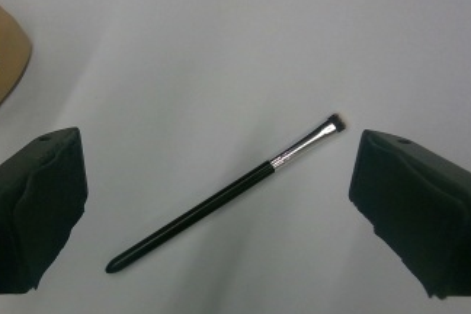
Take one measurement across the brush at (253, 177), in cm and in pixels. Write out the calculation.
True span ≈ 15.2 cm
Endpoints: (107, 273), (340, 120)
Apparent span = √((340 − 107)² + (273 − 120)²) = 279 px
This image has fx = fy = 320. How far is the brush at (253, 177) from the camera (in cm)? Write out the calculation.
Depth = focal length × true span / apparent span = 320 × 15.2 / 279 = 17.4 cm
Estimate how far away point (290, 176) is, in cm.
17.3
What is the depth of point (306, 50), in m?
0.19
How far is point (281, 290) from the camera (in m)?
0.16
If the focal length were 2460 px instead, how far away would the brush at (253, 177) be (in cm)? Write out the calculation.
Depth = focal length × true span / apparent span = 2460 × 15.2 / 279 = 134.0 cm
